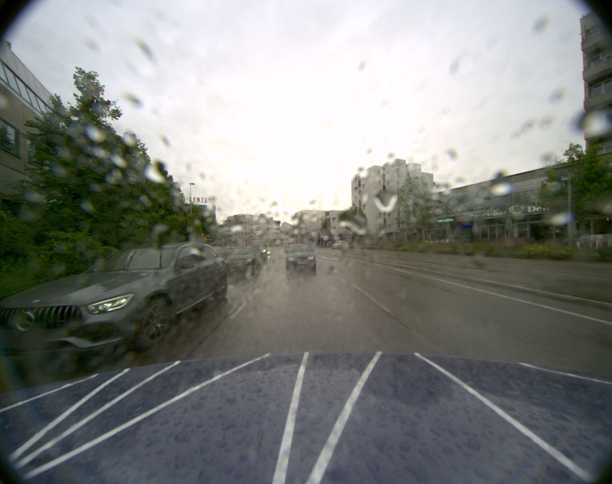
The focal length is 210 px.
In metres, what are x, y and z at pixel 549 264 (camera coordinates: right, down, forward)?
(12.22, 1.03, 10.82)

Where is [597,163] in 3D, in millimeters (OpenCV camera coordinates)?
(22970, -6382, 17041)

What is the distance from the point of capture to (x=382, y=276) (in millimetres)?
9425

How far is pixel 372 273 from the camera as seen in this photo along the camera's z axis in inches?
410

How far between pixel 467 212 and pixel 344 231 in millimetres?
35163

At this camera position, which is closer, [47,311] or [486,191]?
[47,311]

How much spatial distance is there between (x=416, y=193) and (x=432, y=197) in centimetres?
295

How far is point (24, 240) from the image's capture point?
9.95 m

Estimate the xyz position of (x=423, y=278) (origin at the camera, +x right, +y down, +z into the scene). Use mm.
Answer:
(4716, 1371, 8720)

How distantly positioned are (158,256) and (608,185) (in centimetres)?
2902

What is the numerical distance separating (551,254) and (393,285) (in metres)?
10.8

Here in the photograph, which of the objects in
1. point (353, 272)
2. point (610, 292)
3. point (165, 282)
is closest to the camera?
point (165, 282)

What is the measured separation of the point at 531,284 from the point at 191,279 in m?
10.0

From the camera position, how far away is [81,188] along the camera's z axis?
11914 millimetres

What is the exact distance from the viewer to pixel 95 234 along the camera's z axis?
13.8 meters

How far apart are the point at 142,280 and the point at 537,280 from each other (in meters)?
11.6

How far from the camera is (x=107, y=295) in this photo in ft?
10.1

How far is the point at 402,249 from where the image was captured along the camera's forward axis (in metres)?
24.1

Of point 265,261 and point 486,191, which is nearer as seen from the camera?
point 265,261

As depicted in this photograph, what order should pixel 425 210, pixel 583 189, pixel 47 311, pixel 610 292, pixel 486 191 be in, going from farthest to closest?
pixel 425 210 > pixel 486 191 > pixel 583 189 > pixel 610 292 > pixel 47 311

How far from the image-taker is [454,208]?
30053 millimetres

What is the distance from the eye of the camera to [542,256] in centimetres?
1215

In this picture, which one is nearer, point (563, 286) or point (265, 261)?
point (563, 286)
